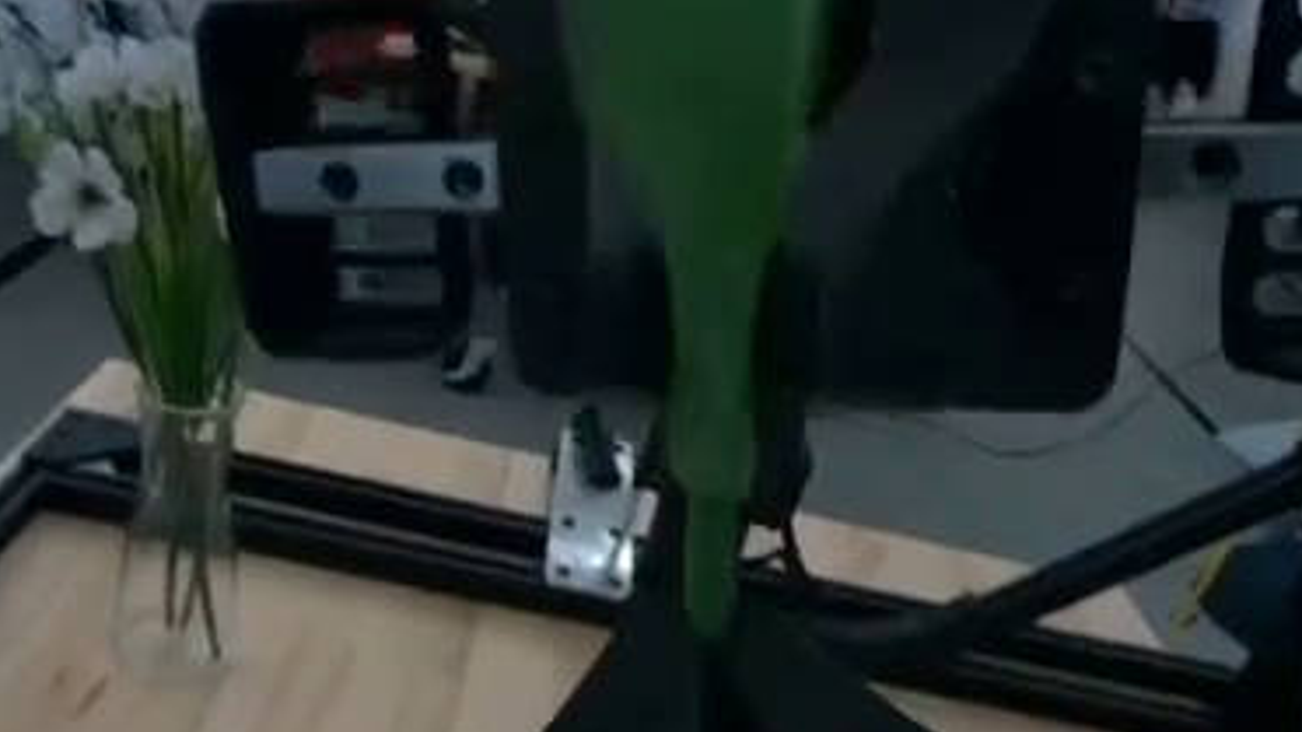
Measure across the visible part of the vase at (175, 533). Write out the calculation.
Actual size ≈ 4.6 cm
Endpoints: (128, 533), (233, 534)
Apparent size = √((233 − 128)² + (534 − 533)²) = 105 px
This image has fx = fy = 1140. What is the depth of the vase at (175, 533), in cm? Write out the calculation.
Depth = focal length × actual size ÷ apparent size = 1140 × 4.6 ÷ 105 = 49.9 cm
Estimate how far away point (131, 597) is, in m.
0.529
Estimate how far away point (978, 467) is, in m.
3.105
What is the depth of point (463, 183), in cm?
17.5
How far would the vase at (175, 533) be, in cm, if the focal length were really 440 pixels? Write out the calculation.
Depth = focal length × actual size ÷ apparent size = 440 × 4.6 ÷ 105 = 19.3 cm
